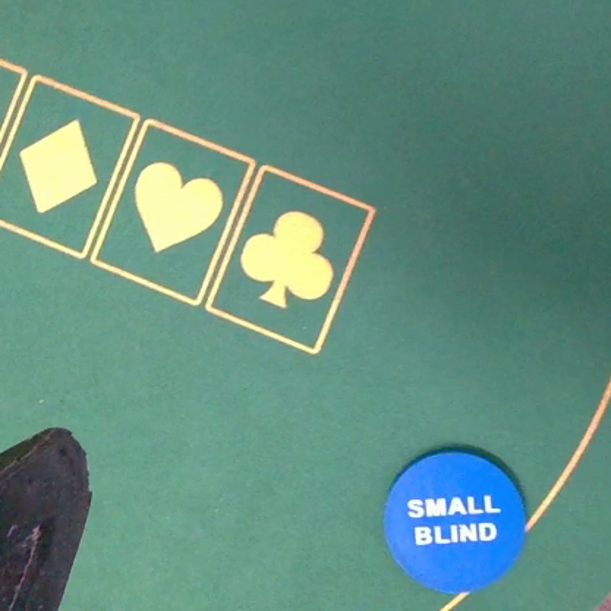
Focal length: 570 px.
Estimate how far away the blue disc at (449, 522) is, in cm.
19.4
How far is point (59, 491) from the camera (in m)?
0.087
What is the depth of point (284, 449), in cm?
20.3
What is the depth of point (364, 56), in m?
0.202
